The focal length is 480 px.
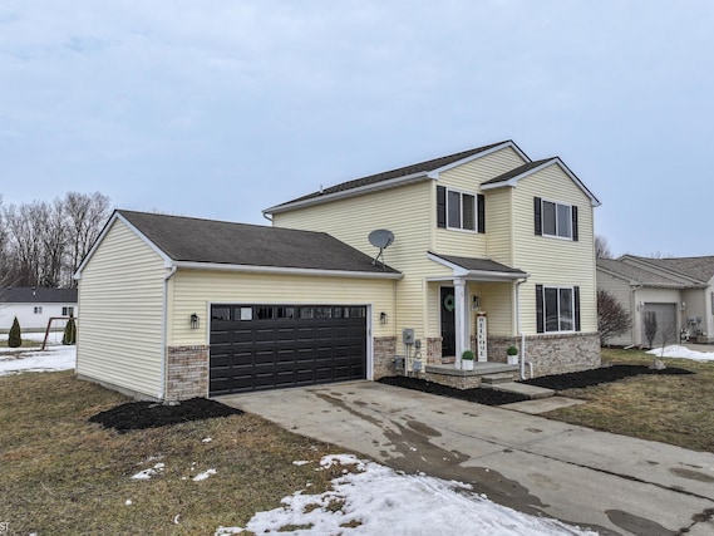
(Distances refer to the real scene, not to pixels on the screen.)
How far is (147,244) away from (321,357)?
490 cm

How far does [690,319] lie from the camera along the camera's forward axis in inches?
991

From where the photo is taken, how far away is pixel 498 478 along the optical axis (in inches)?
228

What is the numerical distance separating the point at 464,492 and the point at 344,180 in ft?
57.2

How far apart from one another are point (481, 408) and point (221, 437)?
5.20 metres

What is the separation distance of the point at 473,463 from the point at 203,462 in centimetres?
363

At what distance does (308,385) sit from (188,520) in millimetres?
7145

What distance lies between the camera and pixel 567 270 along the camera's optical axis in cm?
1522

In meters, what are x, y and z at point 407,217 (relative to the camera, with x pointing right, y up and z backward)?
(1.44, 1.43, -13.68)

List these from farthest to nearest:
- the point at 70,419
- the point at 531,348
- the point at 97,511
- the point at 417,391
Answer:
the point at 531,348
the point at 417,391
the point at 70,419
the point at 97,511

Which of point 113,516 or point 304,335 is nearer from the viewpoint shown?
point 113,516

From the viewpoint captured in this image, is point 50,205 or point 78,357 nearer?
point 78,357

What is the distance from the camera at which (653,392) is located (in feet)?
38.2

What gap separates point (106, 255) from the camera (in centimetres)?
1292

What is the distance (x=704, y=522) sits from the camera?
456 centimetres

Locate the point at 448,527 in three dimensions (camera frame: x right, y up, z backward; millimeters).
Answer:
(824, -2331, -4297)

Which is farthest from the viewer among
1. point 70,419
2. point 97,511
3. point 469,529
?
point 70,419

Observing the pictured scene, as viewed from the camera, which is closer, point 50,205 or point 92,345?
point 92,345

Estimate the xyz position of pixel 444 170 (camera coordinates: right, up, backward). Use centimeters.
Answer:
(243, 271, -1324)

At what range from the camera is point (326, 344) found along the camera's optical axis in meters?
12.4

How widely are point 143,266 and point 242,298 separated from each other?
2291 mm

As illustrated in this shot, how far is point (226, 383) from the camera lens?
10.7 metres

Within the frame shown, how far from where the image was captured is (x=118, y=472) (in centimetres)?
637
